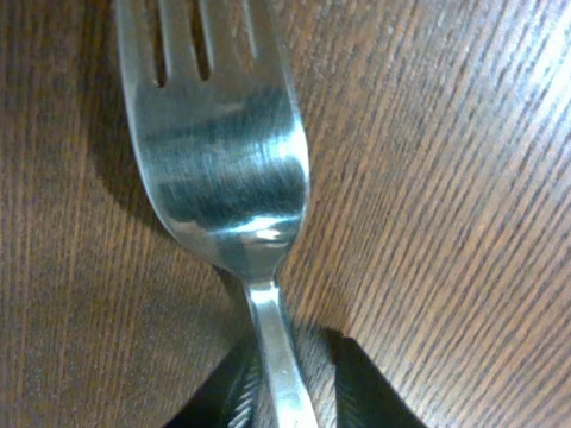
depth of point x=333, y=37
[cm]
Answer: about 7 centimeters
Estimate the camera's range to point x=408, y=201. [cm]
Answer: about 8 centimeters
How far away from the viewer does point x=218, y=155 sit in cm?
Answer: about 7 centimeters
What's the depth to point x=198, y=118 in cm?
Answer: about 7 centimeters
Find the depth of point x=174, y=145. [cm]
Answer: about 7 centimeters
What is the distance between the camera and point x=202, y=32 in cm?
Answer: about 7 centimeters
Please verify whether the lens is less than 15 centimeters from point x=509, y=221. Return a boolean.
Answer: true
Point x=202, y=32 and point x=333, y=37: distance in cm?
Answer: about 2 centimeters
